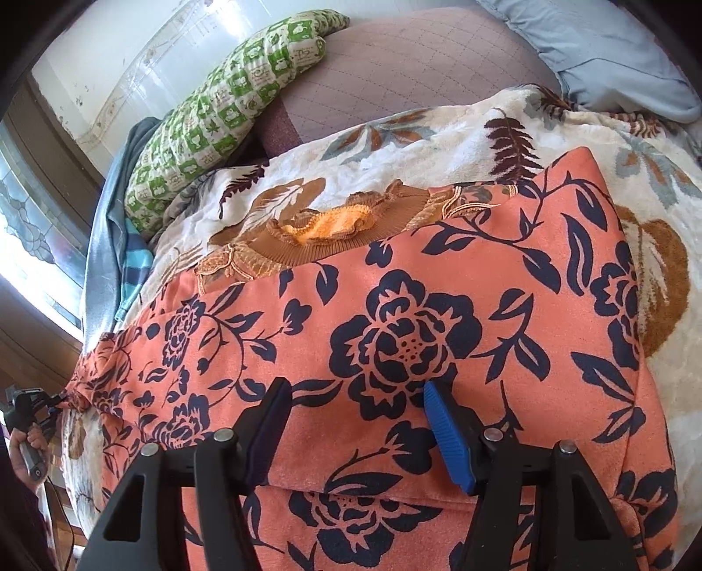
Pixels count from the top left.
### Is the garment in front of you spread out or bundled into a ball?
It is mostly spread out, with one part on the left gathered and pulled to the side.

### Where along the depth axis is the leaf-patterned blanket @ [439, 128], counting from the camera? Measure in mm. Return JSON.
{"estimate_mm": 262}

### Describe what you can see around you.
A coral-orange garment with dark floral patterns lies on a cream cover printed with brown and grey leaves and flowers. Behind it are a green and white patterned cushion, a mauve quilted one and a grey-blue one, with a window on the left. Dark gripper jaws reach in from the bottom, and a hand holding another gripper is at the left edge.

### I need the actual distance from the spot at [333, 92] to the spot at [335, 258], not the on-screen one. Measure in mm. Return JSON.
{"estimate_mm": 339}

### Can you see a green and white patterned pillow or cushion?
Yes, towards the back left.

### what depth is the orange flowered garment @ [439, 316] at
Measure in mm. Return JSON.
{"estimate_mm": 128}

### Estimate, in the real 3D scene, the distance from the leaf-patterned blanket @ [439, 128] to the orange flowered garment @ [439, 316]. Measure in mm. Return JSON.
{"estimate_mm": 267}

